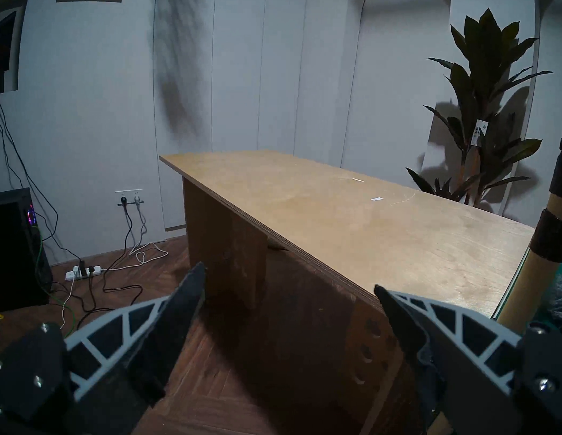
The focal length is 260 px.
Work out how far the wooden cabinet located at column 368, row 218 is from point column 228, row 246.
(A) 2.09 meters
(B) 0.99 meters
B
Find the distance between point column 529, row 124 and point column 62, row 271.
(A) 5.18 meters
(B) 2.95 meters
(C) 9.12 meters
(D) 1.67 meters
B
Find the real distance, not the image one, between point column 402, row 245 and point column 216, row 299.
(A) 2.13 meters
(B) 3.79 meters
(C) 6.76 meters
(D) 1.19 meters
D
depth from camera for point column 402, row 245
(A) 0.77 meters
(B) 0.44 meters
B
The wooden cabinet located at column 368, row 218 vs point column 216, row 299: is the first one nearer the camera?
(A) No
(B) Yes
B
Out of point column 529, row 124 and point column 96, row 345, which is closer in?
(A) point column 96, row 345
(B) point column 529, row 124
A
